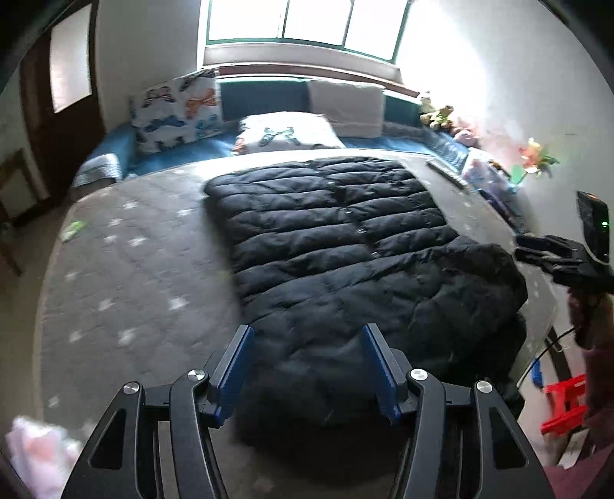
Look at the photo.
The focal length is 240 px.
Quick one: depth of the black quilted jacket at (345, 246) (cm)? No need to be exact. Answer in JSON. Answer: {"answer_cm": 31}
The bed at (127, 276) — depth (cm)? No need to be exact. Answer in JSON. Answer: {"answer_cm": 29}
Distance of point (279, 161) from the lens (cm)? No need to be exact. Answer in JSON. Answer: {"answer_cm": 55}
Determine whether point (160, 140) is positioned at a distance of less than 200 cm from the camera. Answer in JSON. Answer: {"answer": true}
